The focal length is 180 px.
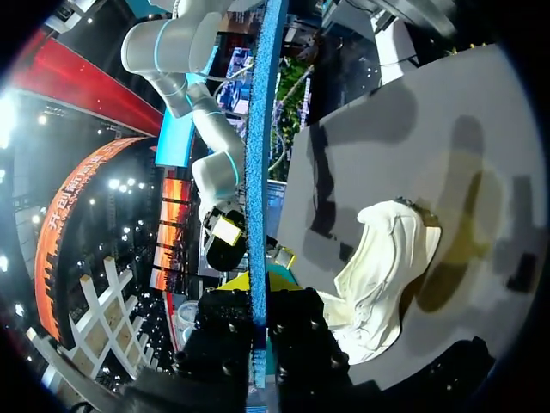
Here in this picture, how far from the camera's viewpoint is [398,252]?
16.1cm

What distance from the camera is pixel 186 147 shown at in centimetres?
205.6

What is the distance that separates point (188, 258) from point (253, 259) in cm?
616.3

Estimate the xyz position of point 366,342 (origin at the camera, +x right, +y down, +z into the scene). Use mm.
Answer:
(142, 198, 180)

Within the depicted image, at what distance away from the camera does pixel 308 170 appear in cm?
68.6

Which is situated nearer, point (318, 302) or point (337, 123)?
point (318, 302)

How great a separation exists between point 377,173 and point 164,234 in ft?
20.013

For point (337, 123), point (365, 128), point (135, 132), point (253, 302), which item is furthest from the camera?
point (135, 132)

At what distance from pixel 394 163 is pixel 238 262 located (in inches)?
13.53

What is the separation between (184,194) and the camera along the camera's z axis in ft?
17.082

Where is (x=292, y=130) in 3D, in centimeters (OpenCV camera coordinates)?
(31.5, -100.3, 226.0)

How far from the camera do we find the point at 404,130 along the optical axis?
9.43 inches

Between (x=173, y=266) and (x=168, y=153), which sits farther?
(x=173, y=266)

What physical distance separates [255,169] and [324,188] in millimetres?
516

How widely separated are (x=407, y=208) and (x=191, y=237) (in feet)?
19.398

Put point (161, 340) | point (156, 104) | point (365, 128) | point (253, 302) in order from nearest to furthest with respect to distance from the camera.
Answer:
point (253, 302)
point (365, 128)
point (156, 104)
point (161, 340)

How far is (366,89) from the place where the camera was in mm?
1309

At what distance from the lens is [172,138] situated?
1.991m

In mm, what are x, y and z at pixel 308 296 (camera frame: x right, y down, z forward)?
(20, 44, 80)

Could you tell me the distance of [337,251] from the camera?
0.426 m

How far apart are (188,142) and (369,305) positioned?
2.383m

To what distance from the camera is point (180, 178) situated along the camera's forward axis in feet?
16.756

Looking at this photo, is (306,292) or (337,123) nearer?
(306,292)
